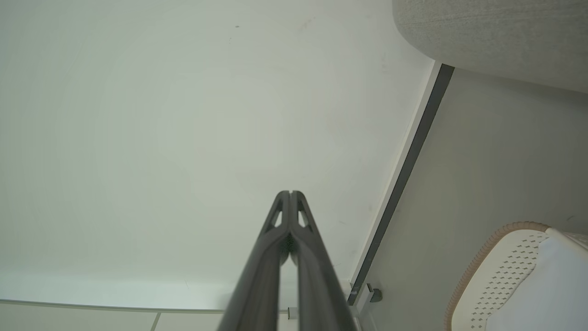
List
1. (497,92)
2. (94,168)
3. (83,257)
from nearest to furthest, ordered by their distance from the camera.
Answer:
(497,92) → (94,168) → (83,257)

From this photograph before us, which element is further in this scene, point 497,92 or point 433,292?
point 433,292

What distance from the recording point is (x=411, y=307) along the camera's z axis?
747 millimetres

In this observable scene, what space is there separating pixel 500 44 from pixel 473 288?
408 millimetres

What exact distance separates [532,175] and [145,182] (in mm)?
1029

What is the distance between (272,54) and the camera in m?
0.573

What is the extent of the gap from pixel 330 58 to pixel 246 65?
222 millimetres

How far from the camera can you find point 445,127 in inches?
25.32

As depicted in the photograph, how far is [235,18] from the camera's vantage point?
20.75 inches

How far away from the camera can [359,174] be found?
789 mm

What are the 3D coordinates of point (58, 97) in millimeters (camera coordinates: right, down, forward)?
(-657, -237, 589)

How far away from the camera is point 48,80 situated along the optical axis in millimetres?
564

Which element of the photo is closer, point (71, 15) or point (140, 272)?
point (71, 15)

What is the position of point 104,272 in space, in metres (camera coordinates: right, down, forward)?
(-0.857, 0.414, 0.981)

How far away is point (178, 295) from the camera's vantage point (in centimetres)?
109.6

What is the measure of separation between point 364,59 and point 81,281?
58.80 inches

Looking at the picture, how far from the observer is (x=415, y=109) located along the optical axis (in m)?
0.674

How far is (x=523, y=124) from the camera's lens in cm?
43.1

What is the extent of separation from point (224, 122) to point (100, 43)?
353 mm

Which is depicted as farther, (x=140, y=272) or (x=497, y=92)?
(x=140, y=272)

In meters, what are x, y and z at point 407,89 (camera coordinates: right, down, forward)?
(0.332, -0.268, 0.642)

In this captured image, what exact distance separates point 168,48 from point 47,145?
1.690 ft

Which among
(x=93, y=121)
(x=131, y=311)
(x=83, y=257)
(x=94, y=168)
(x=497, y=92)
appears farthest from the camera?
(x=131, y=311)
